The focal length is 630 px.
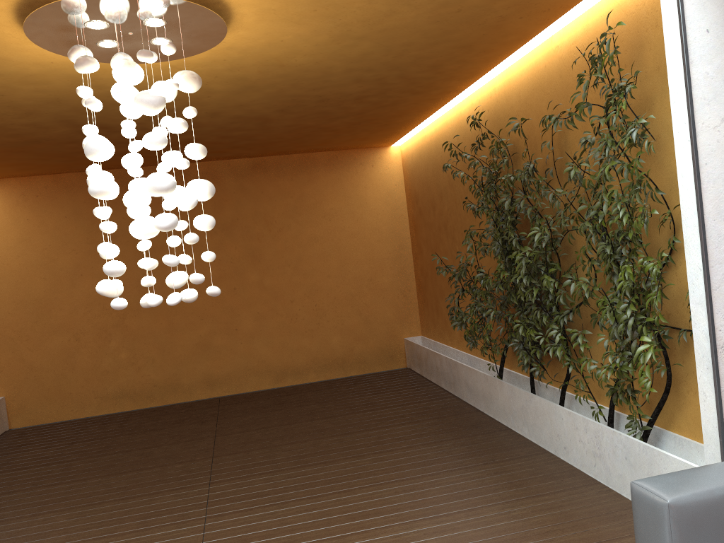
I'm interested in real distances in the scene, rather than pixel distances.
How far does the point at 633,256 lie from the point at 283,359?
5.53m

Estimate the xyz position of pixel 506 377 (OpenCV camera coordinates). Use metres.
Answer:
(1.35, 0.99, 5.85)

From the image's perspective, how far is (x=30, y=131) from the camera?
5.39 metres

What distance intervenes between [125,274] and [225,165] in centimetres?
186

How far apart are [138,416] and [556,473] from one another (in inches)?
200

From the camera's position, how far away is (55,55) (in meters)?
3.68

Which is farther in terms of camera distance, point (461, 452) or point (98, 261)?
point (98, 261)

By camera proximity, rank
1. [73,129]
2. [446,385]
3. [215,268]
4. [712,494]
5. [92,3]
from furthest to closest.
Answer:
[215,268] > [446,385] > [73,129] > [92,3] > [712,494]

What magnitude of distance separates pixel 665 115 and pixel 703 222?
808 mm

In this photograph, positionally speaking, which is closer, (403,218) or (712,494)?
(712,494)

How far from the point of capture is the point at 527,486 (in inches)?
160

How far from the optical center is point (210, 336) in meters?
8.01

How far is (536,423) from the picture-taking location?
4.82 metres

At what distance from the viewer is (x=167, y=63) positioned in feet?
13.3

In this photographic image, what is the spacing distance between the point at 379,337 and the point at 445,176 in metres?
2.59

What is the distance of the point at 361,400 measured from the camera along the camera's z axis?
6.90m

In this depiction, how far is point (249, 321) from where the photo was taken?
8103 mm

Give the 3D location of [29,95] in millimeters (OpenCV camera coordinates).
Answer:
(-2332, -1231, 4395)

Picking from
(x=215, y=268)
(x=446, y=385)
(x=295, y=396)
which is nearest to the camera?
(x=446, y=385)

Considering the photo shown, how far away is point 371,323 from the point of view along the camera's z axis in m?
8.42

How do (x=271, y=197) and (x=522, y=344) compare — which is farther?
(x=271, y=197)

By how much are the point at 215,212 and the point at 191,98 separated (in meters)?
3.16

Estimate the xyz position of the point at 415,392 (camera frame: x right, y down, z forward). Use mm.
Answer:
(597, 1347, 7007)
